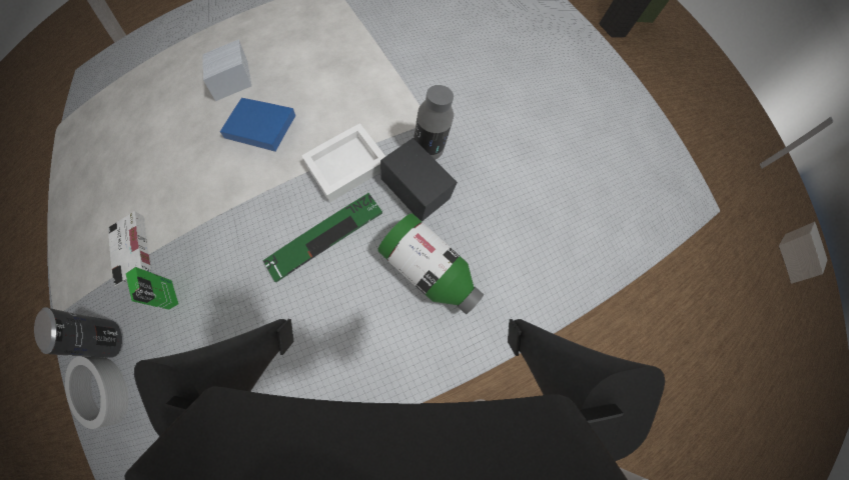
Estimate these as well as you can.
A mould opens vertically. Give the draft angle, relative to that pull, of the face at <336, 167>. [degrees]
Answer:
90°
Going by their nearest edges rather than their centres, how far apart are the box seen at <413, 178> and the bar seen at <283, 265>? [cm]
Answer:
2.6 centimetres
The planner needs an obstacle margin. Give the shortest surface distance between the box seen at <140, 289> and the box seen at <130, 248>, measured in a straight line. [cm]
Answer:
2.5 centimetres
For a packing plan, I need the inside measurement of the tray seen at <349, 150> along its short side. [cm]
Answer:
5.1 centimetres
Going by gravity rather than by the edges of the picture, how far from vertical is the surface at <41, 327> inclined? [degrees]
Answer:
90°
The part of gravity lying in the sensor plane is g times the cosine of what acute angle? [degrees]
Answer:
72°
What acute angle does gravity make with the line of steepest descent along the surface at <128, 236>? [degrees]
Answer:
90°
